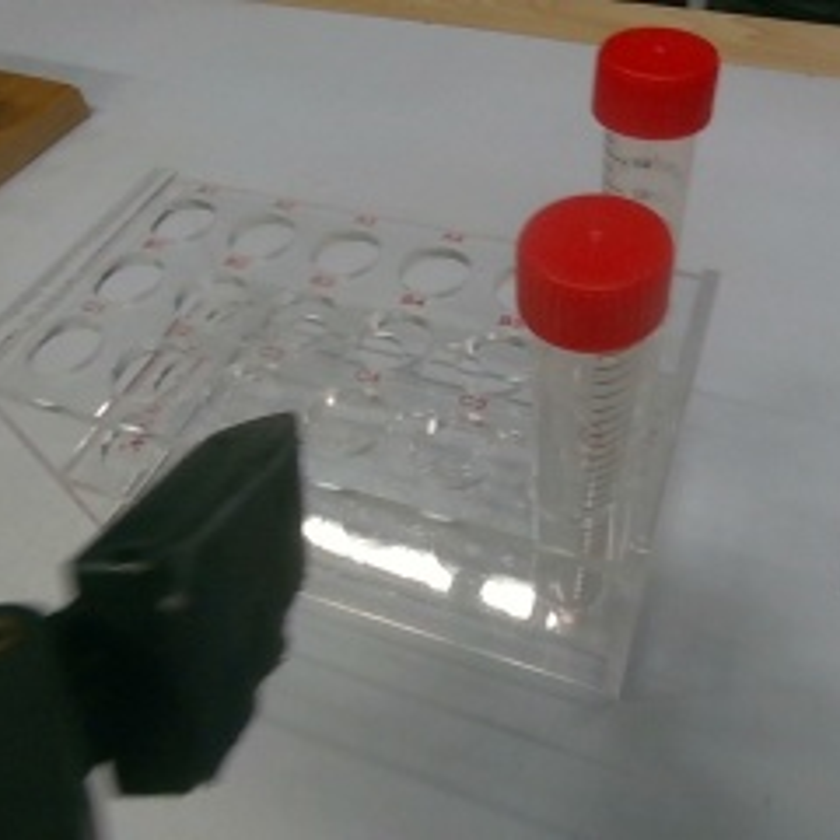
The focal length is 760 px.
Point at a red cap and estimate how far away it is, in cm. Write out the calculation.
Position in the image: (593, 267)
Endpoints: (595, 197), (595, 351)
Size in the image = 351 - 197 = 154 px
True size ~ 2.1 cm
Depth = focal length * true size / size in the image = 760 * 2.1 / 154 = 10.4 cm
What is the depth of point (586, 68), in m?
0.373
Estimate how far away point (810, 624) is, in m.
0.196
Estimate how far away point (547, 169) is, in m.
0.323
